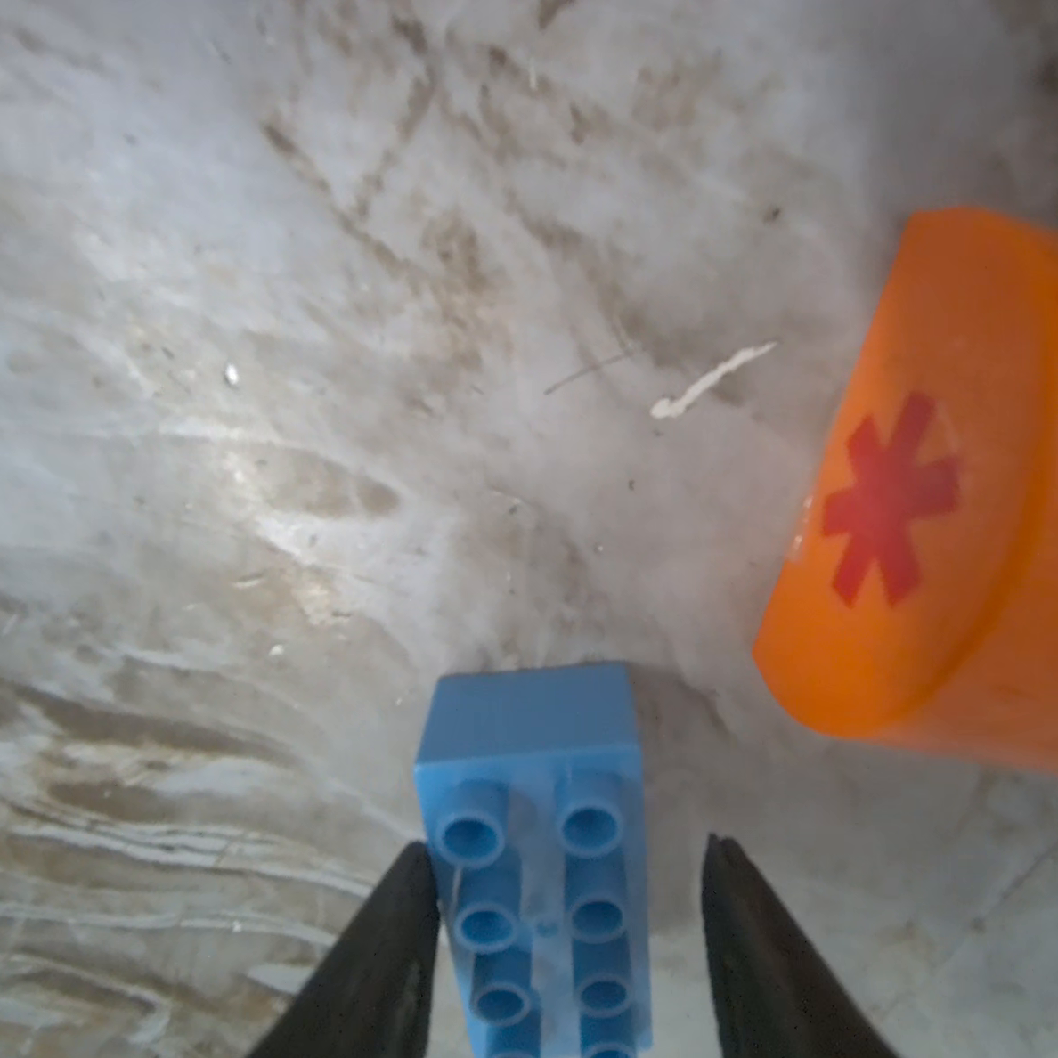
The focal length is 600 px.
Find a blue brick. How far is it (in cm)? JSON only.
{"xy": [531, 747], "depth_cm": 8.3}
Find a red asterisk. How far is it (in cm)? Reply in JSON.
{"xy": [899, 492], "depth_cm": 6.8}
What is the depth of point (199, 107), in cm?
7.0
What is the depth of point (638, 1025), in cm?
10.1
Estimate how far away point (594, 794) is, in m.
0.08
